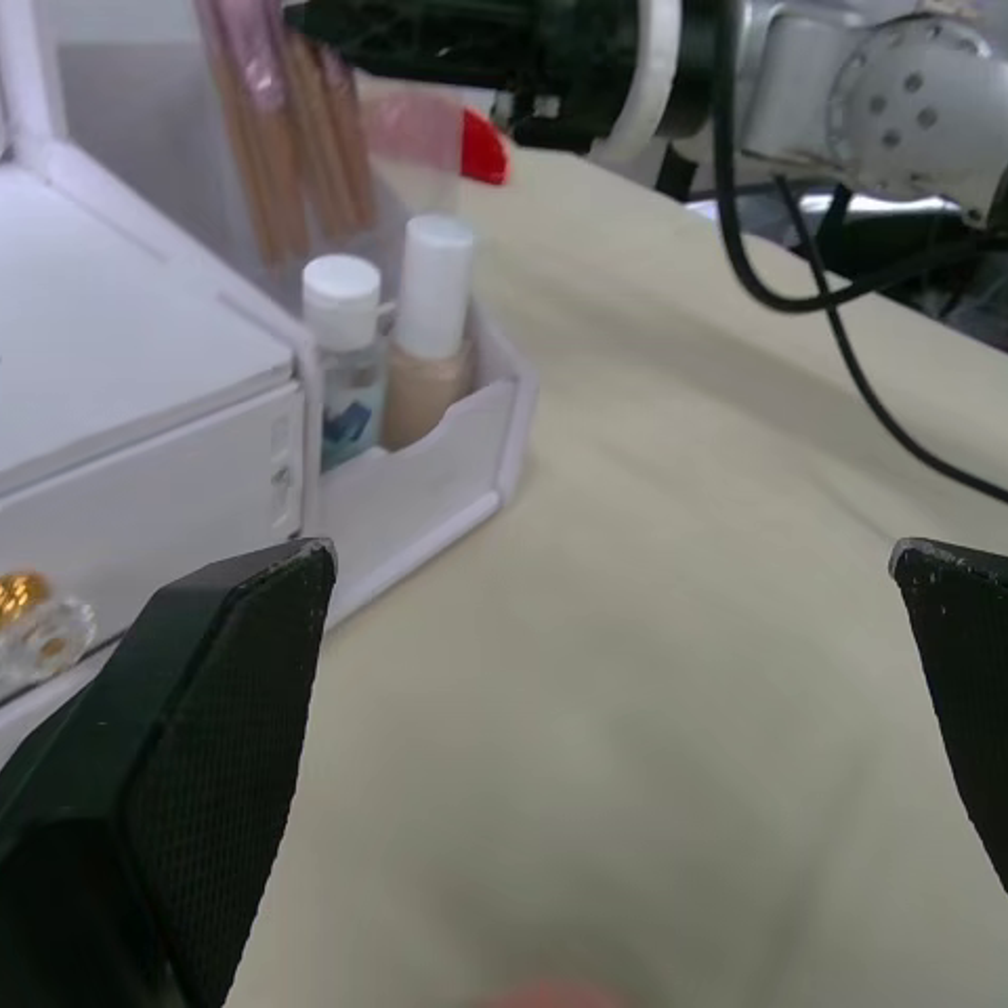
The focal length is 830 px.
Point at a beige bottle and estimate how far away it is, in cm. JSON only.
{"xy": [429, 347], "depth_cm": 29.4}
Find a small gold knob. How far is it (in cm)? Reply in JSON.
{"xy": [9, 597], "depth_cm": 16.7}
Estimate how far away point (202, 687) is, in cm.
6.6
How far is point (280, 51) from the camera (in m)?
0.252
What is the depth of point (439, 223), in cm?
27.9
